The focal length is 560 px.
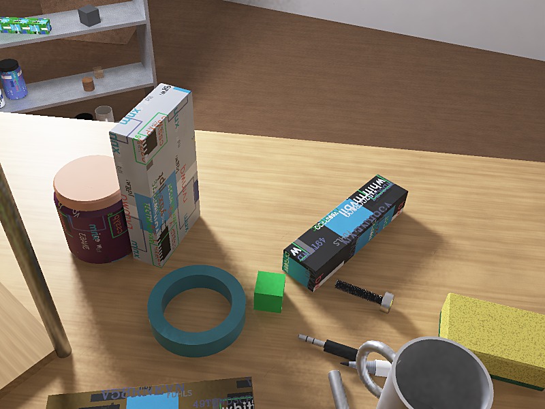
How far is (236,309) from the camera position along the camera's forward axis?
59.4cm

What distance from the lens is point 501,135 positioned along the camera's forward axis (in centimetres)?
242.9

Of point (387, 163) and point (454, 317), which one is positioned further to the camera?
point (387, 163)

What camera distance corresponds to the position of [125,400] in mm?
500

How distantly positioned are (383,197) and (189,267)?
0.861ft

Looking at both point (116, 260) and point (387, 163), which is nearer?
point (116, 260)

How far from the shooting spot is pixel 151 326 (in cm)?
58.5

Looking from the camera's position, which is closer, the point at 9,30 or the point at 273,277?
the point at 273,277

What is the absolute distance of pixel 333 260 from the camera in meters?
0.641

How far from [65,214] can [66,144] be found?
251 mm

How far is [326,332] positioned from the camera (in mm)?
606

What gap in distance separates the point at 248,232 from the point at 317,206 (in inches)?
4.06

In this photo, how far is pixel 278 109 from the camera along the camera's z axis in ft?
8.216

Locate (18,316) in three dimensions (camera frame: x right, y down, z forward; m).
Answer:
(-0.270, 0.119, 0.589)

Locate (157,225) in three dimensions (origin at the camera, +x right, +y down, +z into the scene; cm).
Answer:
(-12.8, 2.4, 61.5)

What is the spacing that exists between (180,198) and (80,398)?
0.808 feet

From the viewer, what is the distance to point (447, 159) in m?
0.834
